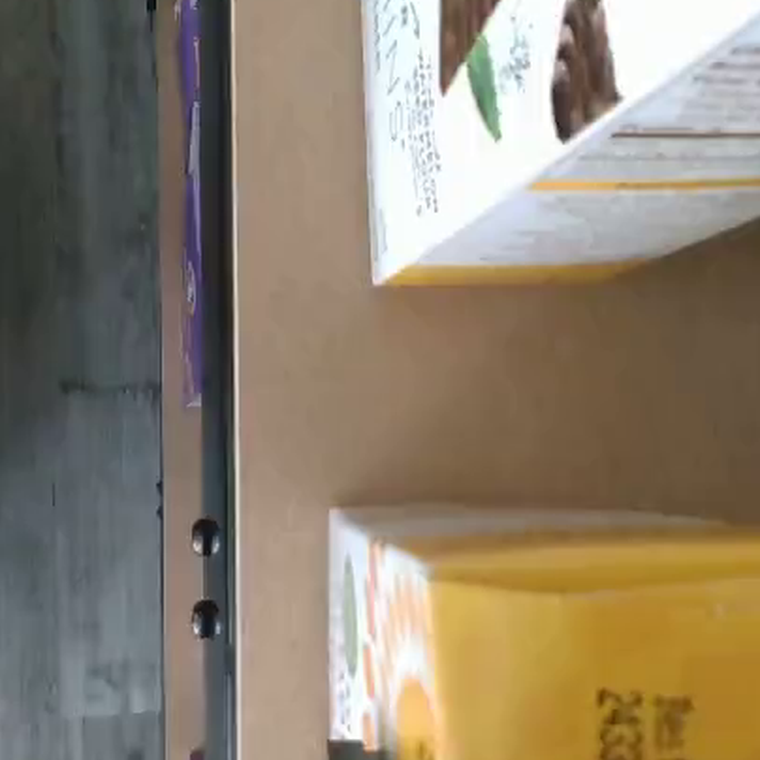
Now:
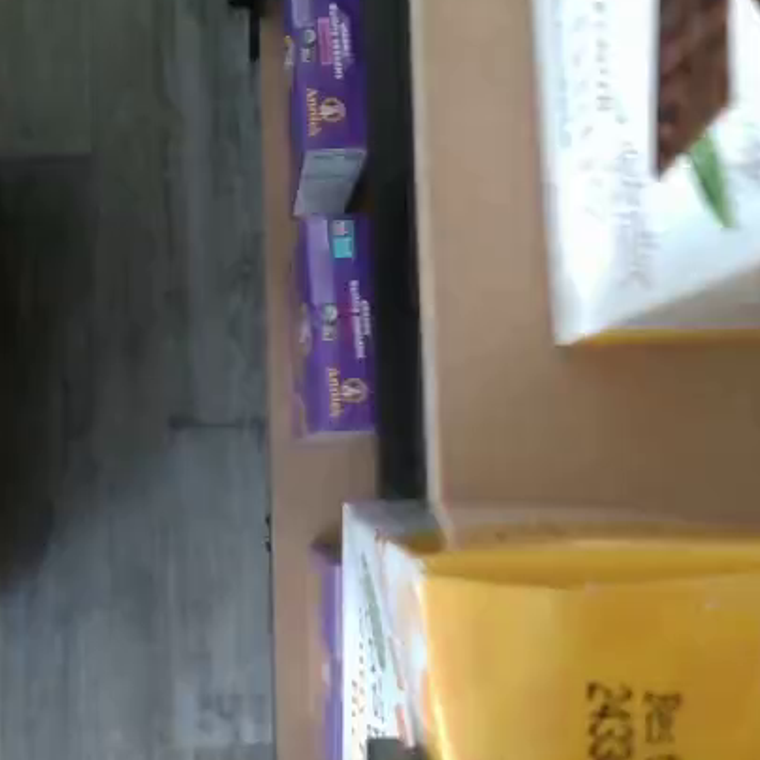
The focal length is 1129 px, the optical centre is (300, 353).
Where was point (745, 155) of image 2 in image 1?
[510, 55]
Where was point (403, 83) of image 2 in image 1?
[223, 4]
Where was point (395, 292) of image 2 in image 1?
[218, 232]
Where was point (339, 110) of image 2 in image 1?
hidden
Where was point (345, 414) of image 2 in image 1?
hidden
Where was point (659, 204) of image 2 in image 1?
[444, 121]
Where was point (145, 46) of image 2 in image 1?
out of view
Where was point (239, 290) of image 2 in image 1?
[134, 251]
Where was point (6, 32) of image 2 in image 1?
out of view
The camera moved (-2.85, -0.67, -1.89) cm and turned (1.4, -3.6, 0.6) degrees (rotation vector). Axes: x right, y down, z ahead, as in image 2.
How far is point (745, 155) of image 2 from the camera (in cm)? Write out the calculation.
In image 1: (510, 55)
Lens distortion: small
Without the rotation = (510, 55) rotated by (-1.4, 3.6, -0.6) degrees = (580, 78)
Parallax in x = 580 − 745 = -165 px
Pixels from centre = 580 − 300 = 280 px
Depth = (focal length × move right − pixels from centre × move ahead) ÷ parallax = (1129 × (-2.85) − 280 × (-1.89)) ÷ (-165) = (-3217.65 − (-529.2)) ÷ (-165) = -2688.45 ÷ (-165) = 16.3 cm
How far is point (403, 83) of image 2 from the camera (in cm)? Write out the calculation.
In image 1: (223, 4)
Lens distortion: small
Without the rotation = (223, 4) rotated by (-1.4, 3.6, -0.6) degrees = (291, 35)
Parallax in x = 291 − 403 = -112 px
Pixels from centre = 291 − 300 = -9 px
Depth = (focal length × move right − pixels from centre × move ahead) ÷ parallax = (1129 × (-2.85) − (-9) × (-1.89)) ÷ (-112) = (-3217.65 − 17.01) ÷ (-112) = -3234.66 ÷ (-112) = 28.9 cm
